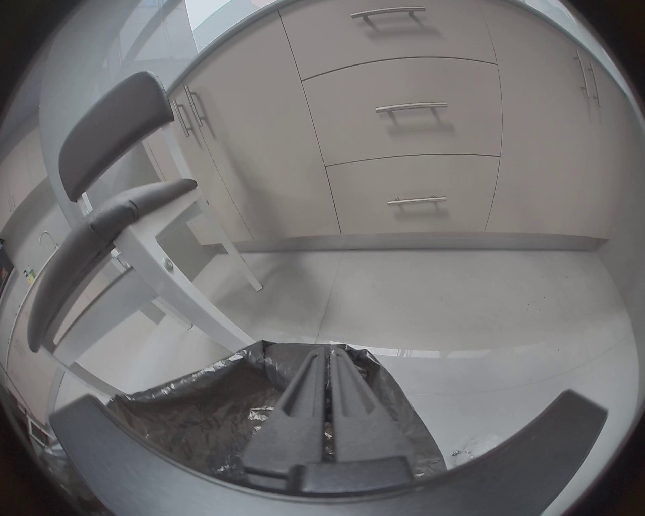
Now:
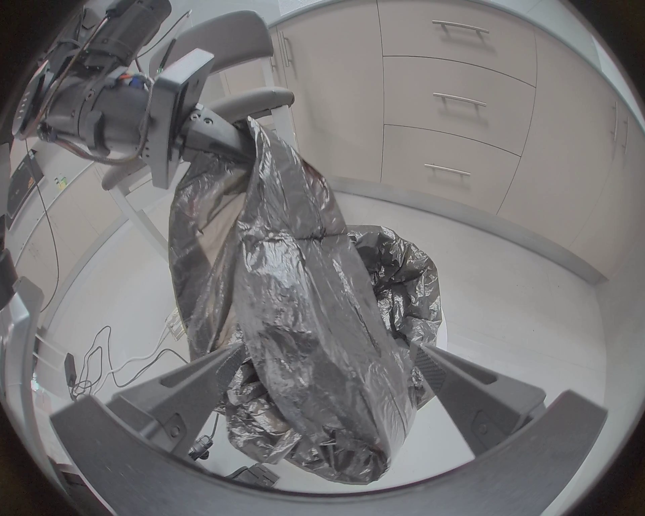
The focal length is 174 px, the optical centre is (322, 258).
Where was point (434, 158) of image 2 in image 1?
[396, 190]
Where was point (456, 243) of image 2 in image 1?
[447, 280]
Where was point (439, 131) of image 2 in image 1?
[395, 156]
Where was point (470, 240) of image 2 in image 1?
[462, 269]
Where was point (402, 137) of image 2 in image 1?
[351, 176]
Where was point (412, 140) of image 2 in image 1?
[364, 176]
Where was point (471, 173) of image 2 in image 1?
[446, 194]
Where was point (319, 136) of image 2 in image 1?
[257, 198]
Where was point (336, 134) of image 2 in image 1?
[274, 192]
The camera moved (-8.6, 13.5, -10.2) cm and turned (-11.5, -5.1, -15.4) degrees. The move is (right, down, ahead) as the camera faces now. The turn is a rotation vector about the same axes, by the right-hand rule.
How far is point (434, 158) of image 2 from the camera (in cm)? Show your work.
Match in image 1: (396, 190)
Lens distortion: too large to triangulate
Depth ≈ 45.9 cm
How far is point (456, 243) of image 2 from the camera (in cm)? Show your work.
Match in image 1: (447, 280)
Lens distortion: too large to triangulate
Depth ≈ 53.0 cm
